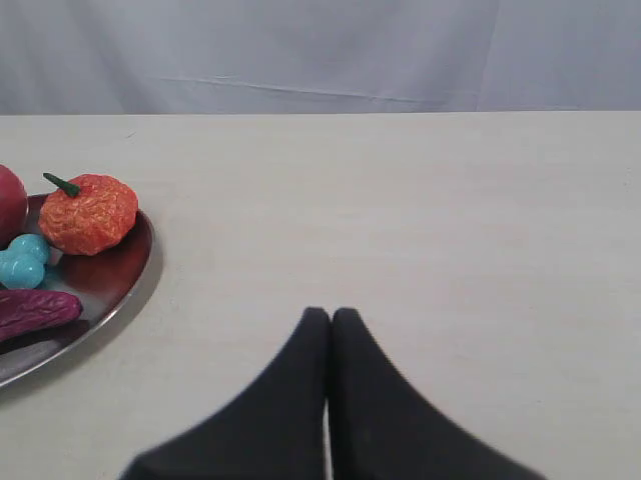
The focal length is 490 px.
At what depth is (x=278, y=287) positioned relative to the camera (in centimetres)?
39.1

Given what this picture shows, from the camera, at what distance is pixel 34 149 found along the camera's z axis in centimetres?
65.2

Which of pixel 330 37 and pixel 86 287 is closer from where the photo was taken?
pixel 86 287

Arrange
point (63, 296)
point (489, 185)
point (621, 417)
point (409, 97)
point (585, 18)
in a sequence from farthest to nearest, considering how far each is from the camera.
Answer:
1. point (409, 97)
2. point (585, 18)
3. point (489, 185)
4. point (63, 296)
5. point (621, 417)

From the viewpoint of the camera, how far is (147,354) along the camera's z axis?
0.345 m

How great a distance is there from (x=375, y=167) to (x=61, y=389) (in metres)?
0.355

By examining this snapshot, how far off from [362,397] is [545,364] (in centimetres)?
28.0

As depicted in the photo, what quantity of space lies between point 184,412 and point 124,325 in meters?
0.099

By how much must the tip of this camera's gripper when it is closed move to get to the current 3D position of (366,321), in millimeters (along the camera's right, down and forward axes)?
(32, 40, 234)

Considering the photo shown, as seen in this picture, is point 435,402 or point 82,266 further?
point 82,266

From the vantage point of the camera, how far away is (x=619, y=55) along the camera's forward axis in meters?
0.846

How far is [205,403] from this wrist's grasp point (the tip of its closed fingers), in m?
0.218

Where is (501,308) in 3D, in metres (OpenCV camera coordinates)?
(0.130, 0.064, 0.355)

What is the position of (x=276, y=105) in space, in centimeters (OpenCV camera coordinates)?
(-8.7, -23.4, 101.0)

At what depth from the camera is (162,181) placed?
55.1 cm

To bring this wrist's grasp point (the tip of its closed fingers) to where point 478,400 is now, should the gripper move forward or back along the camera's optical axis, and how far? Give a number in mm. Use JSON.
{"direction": "forward", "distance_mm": 176}

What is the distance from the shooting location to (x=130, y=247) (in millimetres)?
434

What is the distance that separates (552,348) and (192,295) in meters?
0.262

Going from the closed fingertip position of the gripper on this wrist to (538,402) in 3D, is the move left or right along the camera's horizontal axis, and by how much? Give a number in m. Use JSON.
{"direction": "right", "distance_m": 0.127}

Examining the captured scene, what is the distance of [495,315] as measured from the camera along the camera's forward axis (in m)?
0.350

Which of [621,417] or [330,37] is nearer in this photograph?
[621,417]

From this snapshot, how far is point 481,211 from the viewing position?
0.455m

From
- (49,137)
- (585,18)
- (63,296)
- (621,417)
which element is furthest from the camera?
(585,18)

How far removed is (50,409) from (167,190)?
266 mm

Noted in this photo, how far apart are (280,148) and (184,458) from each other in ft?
1.810

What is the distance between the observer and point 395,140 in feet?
1.927

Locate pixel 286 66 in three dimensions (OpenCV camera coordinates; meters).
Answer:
(-0.064, -0.298, 0.961)
